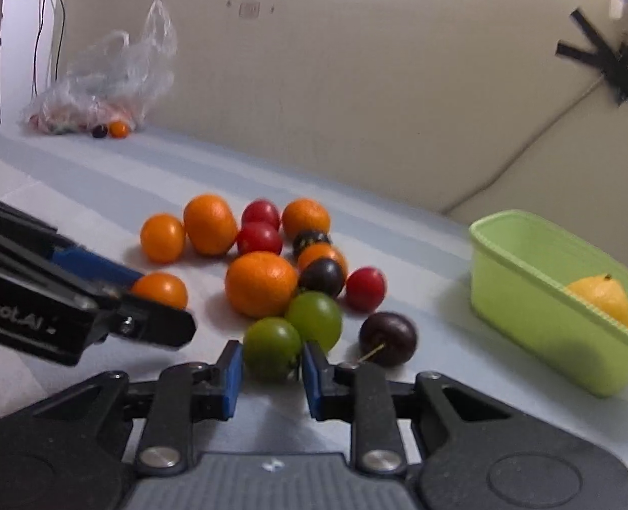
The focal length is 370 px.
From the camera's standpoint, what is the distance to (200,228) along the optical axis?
22.4 centimetres

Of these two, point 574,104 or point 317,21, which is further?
point 317,21

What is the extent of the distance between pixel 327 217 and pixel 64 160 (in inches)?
13.05

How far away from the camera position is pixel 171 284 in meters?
0.170

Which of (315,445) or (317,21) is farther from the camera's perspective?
(317,21)

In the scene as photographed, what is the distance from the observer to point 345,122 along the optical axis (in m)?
0.467

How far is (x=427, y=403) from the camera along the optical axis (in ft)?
0.262

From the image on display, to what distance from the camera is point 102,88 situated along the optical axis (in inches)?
18.70

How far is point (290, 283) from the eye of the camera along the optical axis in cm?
19.0

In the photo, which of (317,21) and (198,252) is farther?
(317,21)

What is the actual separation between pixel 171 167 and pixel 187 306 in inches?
10.11

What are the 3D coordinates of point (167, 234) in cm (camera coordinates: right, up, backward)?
(-8.9, 1.3, -21.5)

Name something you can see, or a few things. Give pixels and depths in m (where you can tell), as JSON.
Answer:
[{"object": "green basket", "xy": [531, 290], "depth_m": 0.196}, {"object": "green fruit", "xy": [271, 347], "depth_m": 0.144}, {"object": "clear plastic bag", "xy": [108, 83]}]

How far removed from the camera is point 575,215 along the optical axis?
1.256ft

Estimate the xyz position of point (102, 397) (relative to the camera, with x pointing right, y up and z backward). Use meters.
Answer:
(-0.048, -0.033, -0.072)

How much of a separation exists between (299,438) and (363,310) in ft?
0.321

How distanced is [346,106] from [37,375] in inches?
17.53

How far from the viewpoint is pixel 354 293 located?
21.3 centimetres
